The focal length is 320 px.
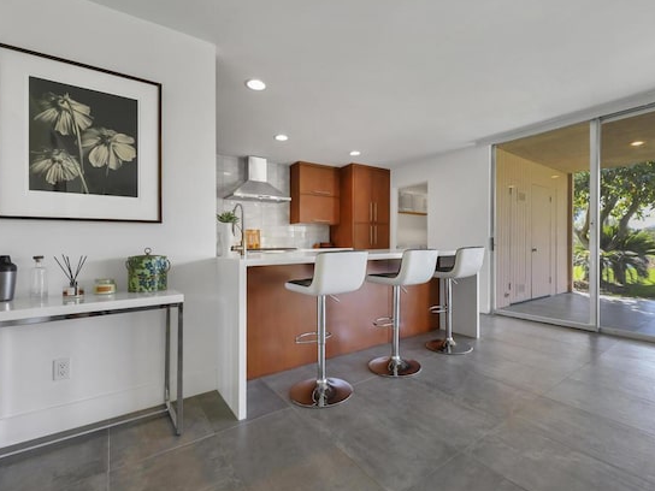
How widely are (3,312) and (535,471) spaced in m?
2.27

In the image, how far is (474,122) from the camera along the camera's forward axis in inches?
136

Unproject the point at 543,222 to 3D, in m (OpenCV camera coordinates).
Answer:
(3.50, -0.38, 4.87)

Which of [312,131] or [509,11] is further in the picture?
[312,131]

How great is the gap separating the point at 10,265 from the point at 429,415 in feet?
7.28

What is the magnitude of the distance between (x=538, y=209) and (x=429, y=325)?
9.98ft

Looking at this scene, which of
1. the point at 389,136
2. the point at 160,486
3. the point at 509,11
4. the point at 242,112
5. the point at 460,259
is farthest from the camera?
the point at 389,136

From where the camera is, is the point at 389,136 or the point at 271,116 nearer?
the point at 271,116

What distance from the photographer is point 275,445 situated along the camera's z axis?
157 centimetres

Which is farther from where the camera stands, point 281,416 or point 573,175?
point 573,175

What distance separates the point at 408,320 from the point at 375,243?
2.65 m

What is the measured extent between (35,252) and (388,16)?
91.0 inches

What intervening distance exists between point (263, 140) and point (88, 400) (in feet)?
10.9

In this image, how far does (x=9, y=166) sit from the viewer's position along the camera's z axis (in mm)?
1648

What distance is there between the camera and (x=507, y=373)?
2.28 meters

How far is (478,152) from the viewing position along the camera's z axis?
424cm

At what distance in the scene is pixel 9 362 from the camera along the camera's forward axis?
1.68m

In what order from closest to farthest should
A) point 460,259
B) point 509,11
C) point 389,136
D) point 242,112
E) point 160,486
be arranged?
point 160,486, point 509,11, point 460,259, point 242,112, point 389,136

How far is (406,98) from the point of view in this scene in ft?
9.59

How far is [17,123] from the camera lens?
5.45 ft

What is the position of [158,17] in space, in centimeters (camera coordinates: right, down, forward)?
(-99, -135, 194)

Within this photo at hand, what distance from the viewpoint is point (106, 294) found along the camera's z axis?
5.66 feet

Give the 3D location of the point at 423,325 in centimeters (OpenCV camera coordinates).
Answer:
(104, 86, 336)
